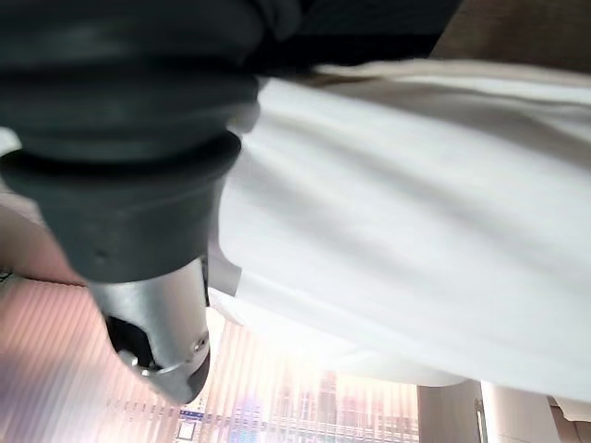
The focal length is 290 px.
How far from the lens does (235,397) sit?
4.368 feet

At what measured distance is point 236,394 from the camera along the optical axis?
1.335m
